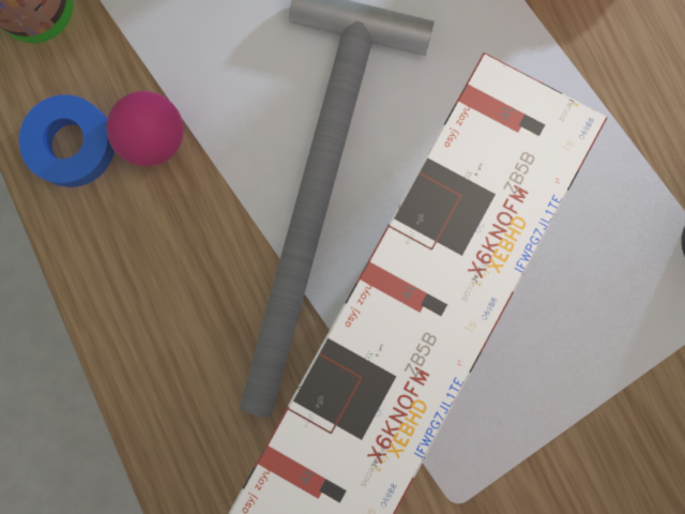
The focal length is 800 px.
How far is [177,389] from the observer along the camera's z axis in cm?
61.3

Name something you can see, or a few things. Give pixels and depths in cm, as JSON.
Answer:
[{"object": "ball", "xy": [145, 129], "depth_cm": 57.5}, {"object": "box", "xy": [426, 300], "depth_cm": 29.5}, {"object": "hammer", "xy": [321, 171], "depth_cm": 59.8}]

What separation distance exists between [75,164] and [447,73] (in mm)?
299

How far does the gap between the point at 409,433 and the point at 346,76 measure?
1.225 ft

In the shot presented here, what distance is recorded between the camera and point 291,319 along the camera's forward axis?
592 millimetres

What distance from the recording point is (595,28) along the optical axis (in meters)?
0.629

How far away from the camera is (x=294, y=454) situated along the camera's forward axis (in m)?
0.291

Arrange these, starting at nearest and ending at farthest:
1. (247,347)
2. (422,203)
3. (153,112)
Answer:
(422,203), (153,112), (247,347)

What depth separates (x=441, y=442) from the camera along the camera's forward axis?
0.602m

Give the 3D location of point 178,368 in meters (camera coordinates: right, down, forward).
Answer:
(-0.127, 0.086, 0.615)

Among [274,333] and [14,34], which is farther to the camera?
[14,34]

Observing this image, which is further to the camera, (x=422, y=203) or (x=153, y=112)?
(x=153, y=112)

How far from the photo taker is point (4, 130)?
0.637m

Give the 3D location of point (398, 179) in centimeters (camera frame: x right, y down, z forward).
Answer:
(4.4, -6.1, 62.1)

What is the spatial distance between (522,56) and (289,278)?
0.835 ft

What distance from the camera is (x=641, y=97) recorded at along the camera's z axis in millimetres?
623

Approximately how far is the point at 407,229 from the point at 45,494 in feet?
4.473

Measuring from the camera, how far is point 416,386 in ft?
0.958
